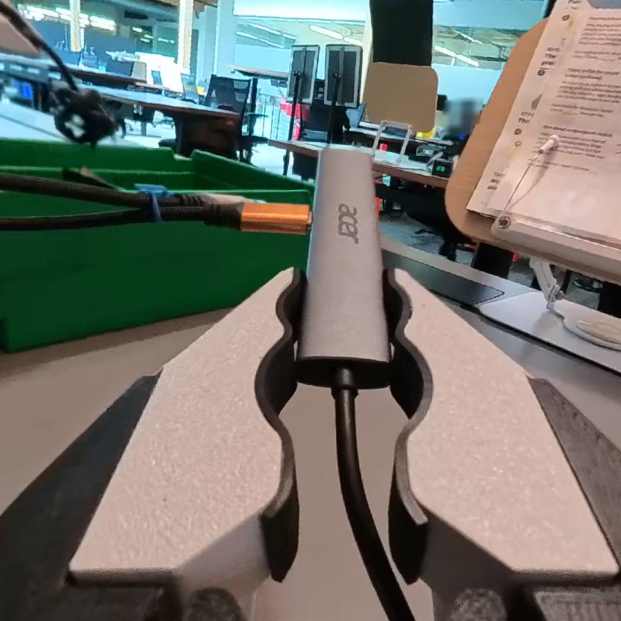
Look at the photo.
State how much farther from the camera the orange plug near (276, 218) is than the surface at (407, 330).

0.056m.

What's the distance from my viewpoint to the surface at (364, 265)?

0.138m.

Depth of the grey hub near (343, 243) from the viewer?

0.145m.

